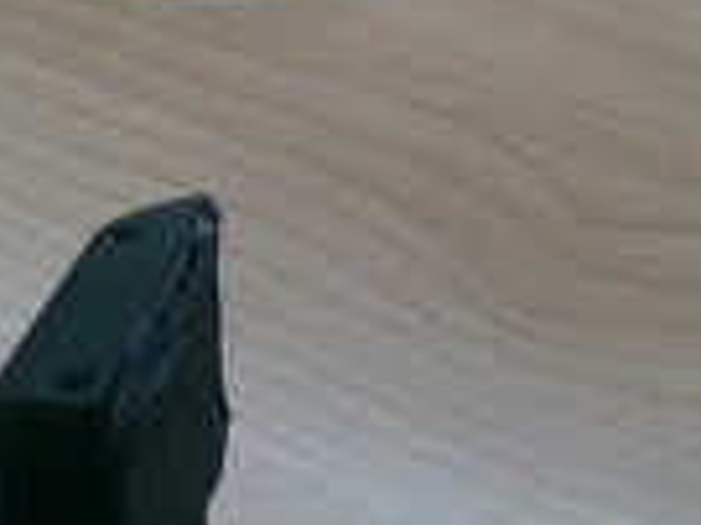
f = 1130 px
What's the spatial distance between the spot at pixel (672, 111) and the spot at pixel (90, 96), in mm? Just the number.

126

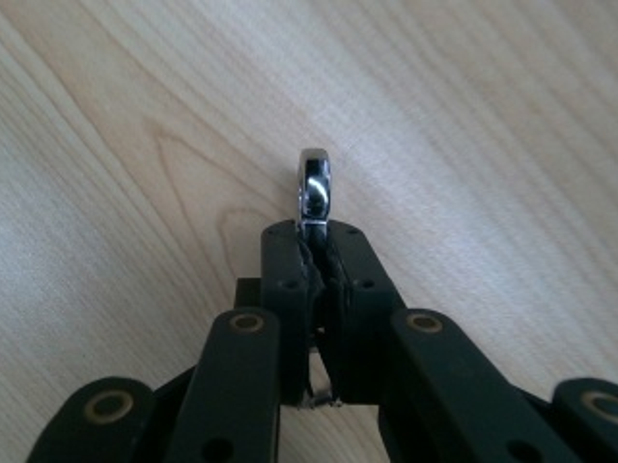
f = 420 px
What's the spatial distance between the spot at pixel (62, 315) and the spot at pixel (26, 369), in mm? Just the number.

18

